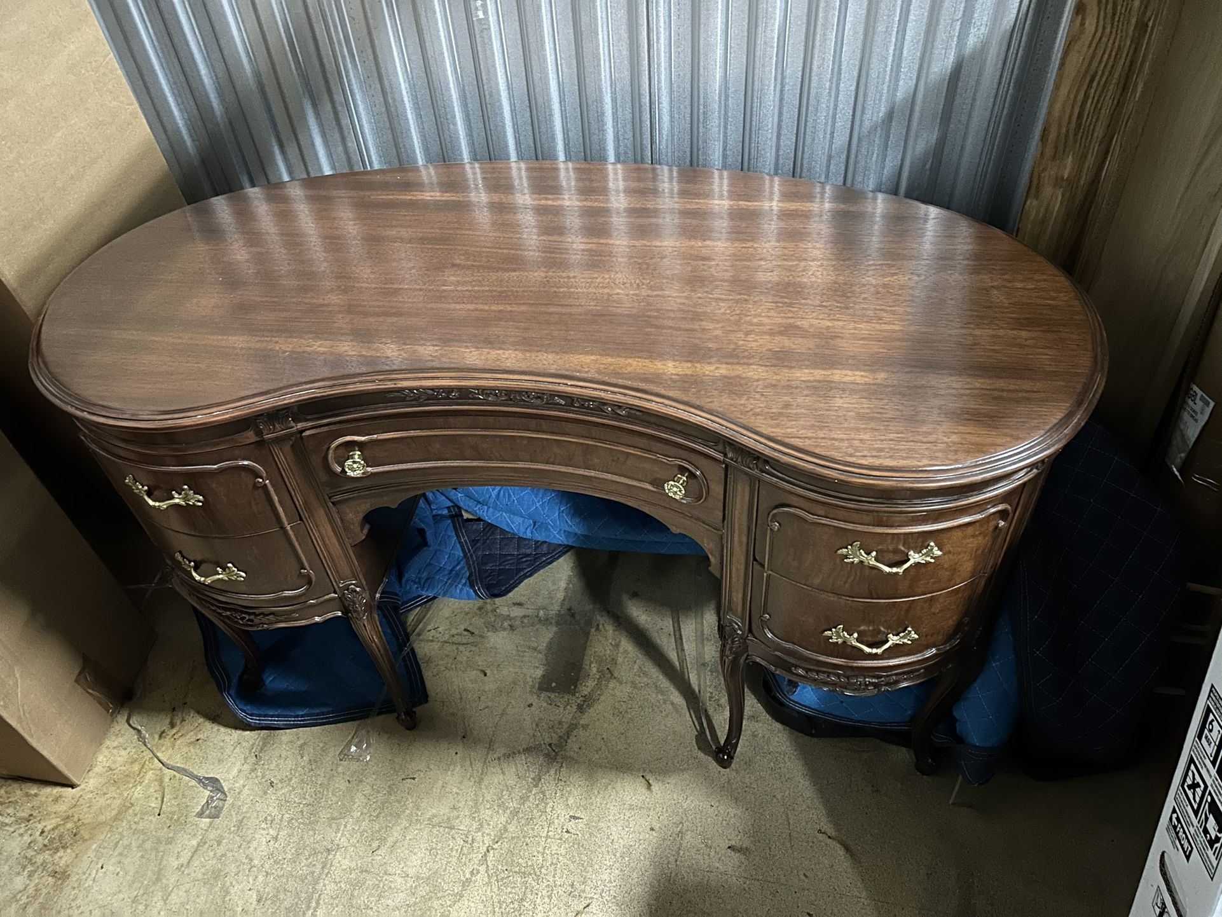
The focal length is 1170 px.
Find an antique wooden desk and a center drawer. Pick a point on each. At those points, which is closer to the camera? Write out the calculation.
Antique wooden desk: pixel (588, 383), depth: about 135.4 cm
Center drawer: pixel (526, 461), depth: about 149.1 cm
Compare the depths: 135.4 < 149.1
Answer: antique wooden desk
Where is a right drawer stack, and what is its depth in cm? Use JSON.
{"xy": [866, 579], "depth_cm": 137.9}
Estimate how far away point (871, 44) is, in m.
1.69
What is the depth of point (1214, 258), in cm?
153.4
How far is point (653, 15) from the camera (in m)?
1.74
